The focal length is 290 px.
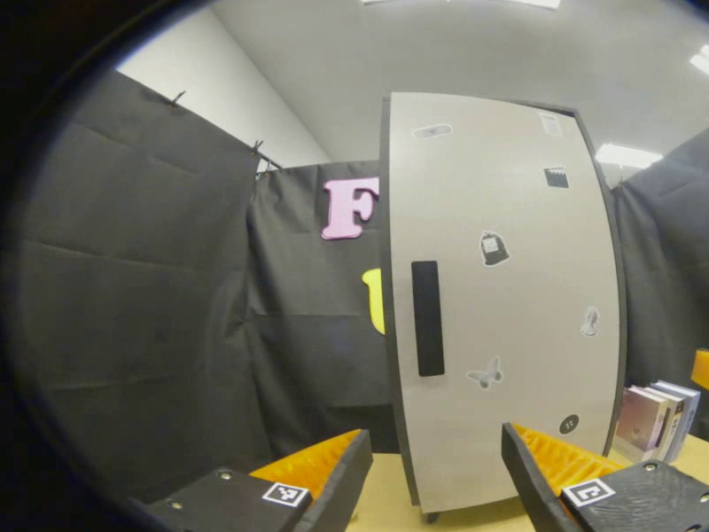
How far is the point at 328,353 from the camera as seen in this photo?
1.114 m

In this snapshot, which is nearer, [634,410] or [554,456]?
[554,456]

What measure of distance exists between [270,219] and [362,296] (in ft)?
2.076

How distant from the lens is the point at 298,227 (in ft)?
4.384

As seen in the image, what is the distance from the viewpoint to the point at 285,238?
1318mm

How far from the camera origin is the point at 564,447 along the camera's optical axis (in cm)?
7.5

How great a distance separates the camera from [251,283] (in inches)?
49.26

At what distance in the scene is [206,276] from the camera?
1.069 meters

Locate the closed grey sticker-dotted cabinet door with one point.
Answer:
[505,315]

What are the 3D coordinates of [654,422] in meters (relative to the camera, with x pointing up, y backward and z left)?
(-0.342, -0.215, -0.530)

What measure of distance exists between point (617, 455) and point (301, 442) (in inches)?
46.51

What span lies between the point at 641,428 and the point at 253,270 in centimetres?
148.8

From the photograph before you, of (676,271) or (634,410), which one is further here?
(676,271)

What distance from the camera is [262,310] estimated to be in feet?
3.941

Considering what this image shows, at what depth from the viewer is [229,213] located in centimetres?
125.6

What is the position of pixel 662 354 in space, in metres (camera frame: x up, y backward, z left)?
(-0.362, -0.511, -1.081)

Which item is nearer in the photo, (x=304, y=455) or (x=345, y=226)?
(x=304, y=455)

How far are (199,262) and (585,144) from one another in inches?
50.65
